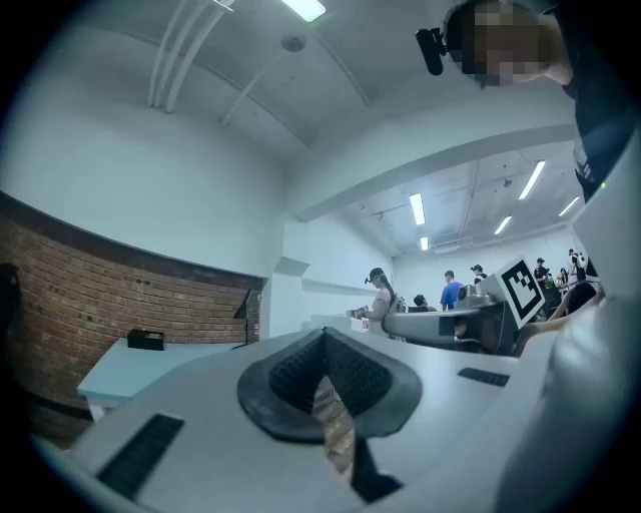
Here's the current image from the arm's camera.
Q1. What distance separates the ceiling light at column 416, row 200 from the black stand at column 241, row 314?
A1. 117.6 inches

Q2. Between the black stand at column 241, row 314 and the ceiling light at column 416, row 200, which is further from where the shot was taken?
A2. the ceiling light

